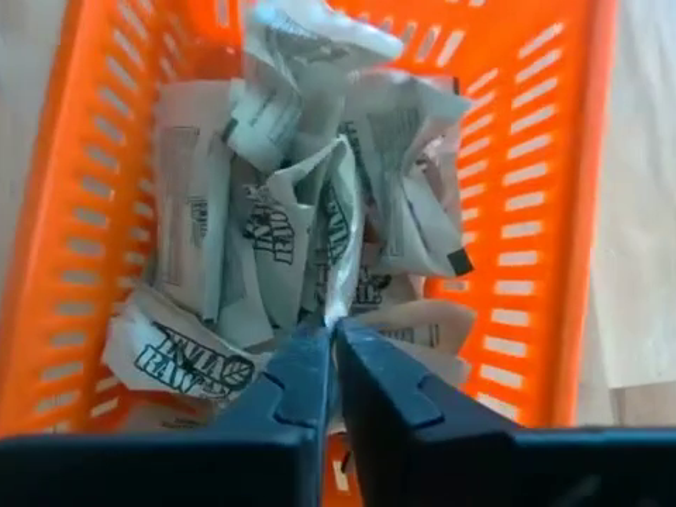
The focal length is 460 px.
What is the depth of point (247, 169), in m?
0.12
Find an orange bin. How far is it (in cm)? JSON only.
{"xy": [526, 48], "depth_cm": 11.9}
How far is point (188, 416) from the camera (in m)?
0.13
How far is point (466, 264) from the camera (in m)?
0.12
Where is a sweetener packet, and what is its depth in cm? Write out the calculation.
Position in the image: (165, 354)
Edge pixels: (159, 391), (199, 322)
Apparent span = √((199 − 159)² + (391 − 322)²) = 80 px
True span ≈ 1.9 cm
Distance from the camera = focal length × true span ÷ apparent span = 460 × 1.9 ÷ 80 = 10.9 cm
